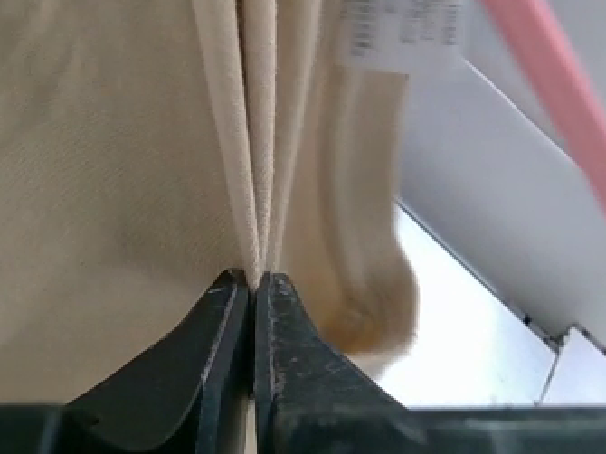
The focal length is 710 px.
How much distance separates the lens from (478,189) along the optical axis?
0.777m

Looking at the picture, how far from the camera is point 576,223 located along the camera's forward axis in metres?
0.743

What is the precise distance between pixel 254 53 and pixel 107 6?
42mm

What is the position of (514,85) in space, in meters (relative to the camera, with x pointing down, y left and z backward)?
(-0.143, -0.214, -0.720)

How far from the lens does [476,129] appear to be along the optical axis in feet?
2.472

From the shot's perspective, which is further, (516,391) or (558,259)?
(558,259)

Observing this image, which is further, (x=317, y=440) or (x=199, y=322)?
(x=199, y=322)

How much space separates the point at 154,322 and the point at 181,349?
0.069 m

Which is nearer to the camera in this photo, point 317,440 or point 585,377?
point 317,440

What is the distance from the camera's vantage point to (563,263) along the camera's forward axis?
766mm

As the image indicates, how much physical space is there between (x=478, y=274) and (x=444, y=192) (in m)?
0.098

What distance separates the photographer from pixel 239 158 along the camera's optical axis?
0.130 metres

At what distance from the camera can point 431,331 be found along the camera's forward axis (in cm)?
66.0

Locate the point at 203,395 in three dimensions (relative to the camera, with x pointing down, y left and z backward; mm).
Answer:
(20, 12, -83)

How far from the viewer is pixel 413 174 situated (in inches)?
31.74

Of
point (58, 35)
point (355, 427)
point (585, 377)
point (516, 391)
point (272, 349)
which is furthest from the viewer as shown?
point (585, 377)

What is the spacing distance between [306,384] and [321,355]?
10 mm

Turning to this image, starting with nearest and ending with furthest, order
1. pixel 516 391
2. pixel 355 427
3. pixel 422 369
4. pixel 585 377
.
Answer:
pixel 355 427 < pixel 422 369 < pixel 516 391 < pixel 585 377

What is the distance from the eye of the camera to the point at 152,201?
0.157 metres

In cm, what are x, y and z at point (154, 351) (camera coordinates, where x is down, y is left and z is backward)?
(1.7, 2.1, -9.8)

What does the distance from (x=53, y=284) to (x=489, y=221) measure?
675mm

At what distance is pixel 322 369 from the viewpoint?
0.297 feet

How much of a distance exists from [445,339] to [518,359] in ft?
0.309
